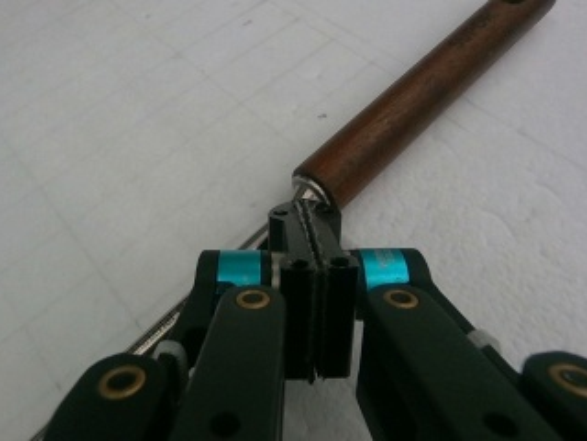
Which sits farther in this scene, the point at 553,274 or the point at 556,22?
the point at 556,22

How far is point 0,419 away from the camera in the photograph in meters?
0.091

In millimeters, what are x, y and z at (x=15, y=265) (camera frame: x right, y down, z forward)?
(-83, 13, 111)

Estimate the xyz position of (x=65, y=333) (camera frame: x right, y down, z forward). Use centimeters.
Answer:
(-6.1, 3.0, 10.2)

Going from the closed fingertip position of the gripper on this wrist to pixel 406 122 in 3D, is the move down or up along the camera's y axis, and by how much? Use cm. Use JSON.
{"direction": "up", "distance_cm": 3.6}

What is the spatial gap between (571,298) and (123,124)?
146 mm

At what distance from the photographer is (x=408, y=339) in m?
0.061

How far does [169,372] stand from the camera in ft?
0.197

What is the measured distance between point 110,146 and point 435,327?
11.8cm

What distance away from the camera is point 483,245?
0.382 feet

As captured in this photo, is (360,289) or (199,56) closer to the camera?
(360,289)

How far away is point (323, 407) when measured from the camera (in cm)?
8.9

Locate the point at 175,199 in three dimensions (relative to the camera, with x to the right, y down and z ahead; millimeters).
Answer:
(-37, -7, 123)

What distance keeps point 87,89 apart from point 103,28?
3.6 cm

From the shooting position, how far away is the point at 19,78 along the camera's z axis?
5.89 inches

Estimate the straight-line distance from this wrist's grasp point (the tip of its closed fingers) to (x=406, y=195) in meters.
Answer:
0.039

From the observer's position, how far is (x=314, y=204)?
0.321ft

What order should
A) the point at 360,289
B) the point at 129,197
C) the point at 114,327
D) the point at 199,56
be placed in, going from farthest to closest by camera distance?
the point at 199,56
the point at 129,197
the point at 114,327
the point at 360,289

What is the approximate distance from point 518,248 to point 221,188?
88 mm

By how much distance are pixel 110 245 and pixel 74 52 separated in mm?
94

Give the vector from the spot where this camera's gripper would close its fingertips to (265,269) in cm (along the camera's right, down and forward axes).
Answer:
(-0.5, 0.4, -3.1)

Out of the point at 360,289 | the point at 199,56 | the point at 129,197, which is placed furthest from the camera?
the point at 199,56

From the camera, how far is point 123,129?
137 millimetres

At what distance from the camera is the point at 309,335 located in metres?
0.076

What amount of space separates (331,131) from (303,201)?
4.7cm

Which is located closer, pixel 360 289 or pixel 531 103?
pixel 360 289

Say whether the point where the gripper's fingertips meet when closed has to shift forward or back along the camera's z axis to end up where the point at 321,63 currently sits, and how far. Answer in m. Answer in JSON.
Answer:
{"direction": "forward", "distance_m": 0.039}
